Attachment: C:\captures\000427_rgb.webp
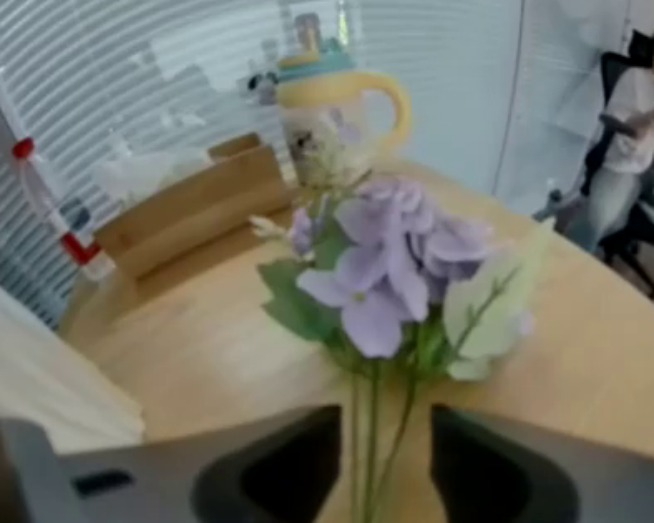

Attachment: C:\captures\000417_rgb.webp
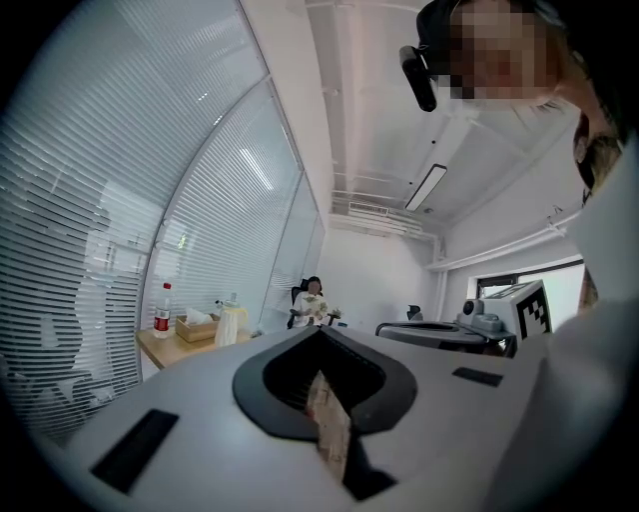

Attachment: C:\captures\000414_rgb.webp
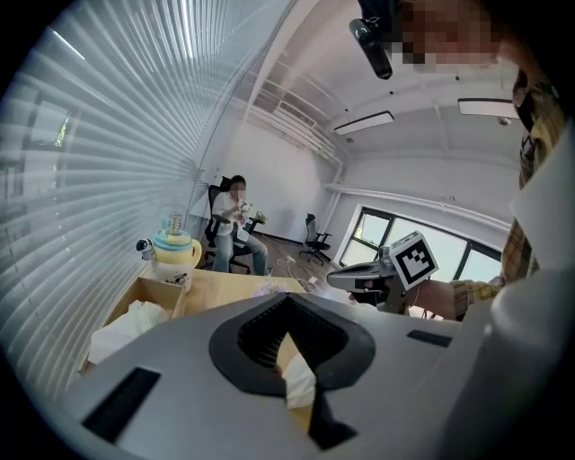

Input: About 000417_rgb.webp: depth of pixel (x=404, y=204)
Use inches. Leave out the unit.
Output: 131.5
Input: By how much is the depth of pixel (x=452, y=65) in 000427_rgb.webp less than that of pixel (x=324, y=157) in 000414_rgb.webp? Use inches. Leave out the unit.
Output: 119.7
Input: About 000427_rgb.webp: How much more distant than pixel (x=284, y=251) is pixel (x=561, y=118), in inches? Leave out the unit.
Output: 16.4
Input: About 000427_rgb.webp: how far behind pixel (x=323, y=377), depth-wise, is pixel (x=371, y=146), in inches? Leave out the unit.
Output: 6.4
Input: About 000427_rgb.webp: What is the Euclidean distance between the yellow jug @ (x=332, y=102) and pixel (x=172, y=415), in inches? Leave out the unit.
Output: 13.7
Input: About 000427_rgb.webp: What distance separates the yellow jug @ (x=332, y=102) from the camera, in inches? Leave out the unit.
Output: 10.9
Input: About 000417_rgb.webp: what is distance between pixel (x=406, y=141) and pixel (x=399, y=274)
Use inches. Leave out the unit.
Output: 116.6
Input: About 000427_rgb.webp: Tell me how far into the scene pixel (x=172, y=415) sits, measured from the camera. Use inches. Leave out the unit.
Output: 6.6
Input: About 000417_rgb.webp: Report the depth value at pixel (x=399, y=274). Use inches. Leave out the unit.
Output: 140.8
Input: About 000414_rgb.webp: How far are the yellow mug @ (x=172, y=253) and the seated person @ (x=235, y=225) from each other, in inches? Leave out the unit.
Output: 52.0
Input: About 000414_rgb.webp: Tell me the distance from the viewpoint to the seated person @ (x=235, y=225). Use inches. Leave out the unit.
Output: 59.9
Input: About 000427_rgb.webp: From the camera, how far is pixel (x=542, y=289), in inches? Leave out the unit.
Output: 6.4
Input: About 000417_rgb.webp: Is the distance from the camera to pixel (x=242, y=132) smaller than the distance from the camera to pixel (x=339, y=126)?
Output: Yep
